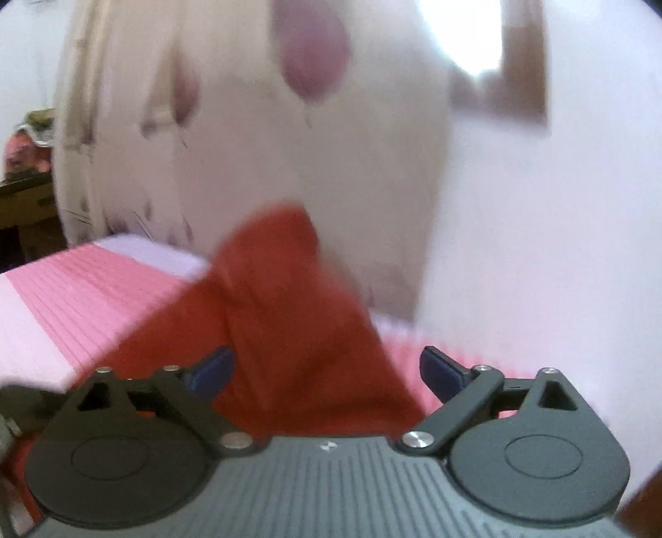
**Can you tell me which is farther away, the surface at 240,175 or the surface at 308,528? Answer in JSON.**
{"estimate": "surface at 240,175"}

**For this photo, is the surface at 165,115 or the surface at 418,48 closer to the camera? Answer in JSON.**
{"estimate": "surface at 418,48"}

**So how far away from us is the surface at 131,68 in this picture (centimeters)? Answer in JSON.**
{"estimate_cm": 50.3}

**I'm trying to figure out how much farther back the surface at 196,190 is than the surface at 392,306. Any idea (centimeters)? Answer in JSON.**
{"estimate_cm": 9.9}

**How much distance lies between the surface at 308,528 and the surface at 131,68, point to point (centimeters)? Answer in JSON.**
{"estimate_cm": 87.4}

